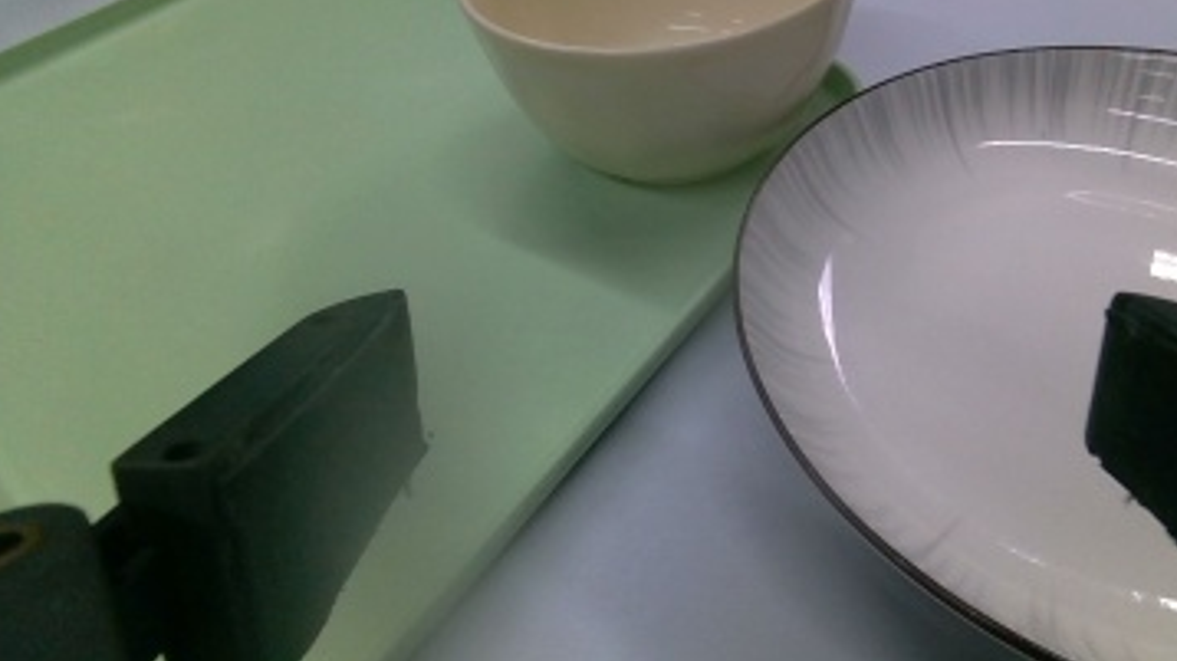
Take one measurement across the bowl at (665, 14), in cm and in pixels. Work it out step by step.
True size: about 10.1 cm
Edges: (475, 29), (843, 29)
Apparent size = 843 - 475 = 368 px
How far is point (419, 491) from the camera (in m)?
0.168
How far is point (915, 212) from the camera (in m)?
0.209
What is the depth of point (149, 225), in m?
0.252
